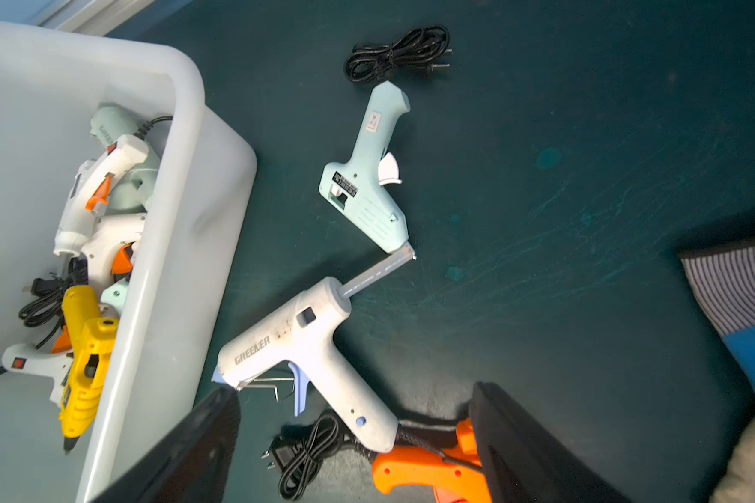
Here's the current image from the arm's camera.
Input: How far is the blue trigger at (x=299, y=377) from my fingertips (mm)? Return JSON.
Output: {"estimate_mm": 198}
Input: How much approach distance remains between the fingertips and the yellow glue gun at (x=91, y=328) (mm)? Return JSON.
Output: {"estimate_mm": 140}
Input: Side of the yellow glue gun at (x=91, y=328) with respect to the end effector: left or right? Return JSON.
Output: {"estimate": "left"}
